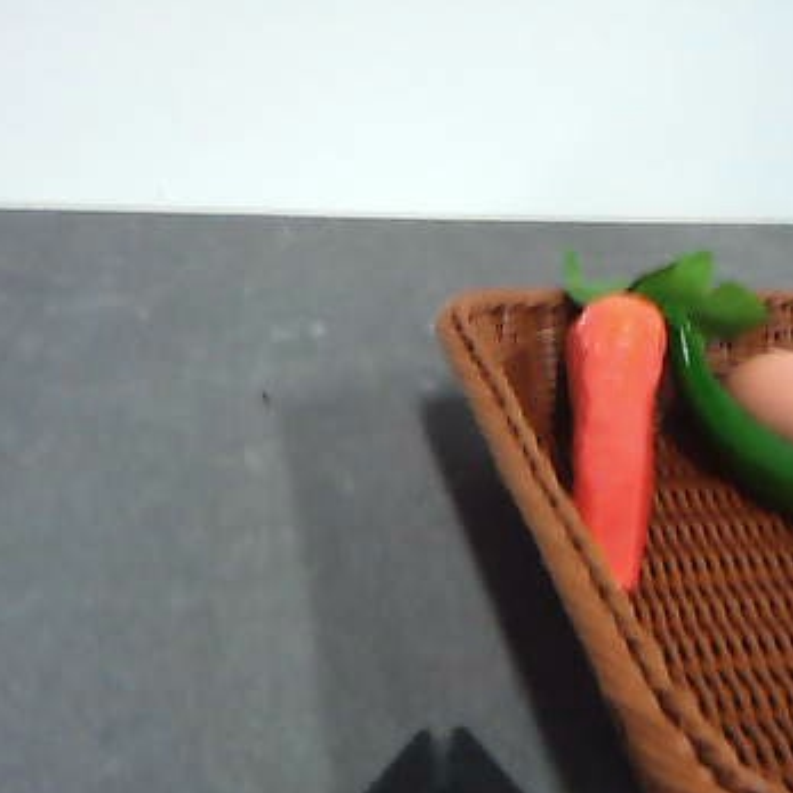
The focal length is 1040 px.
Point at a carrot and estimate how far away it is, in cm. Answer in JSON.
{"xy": [618, 337], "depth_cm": 38.9}
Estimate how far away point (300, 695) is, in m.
0.308
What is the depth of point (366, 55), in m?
0.660
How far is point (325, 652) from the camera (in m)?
0.325
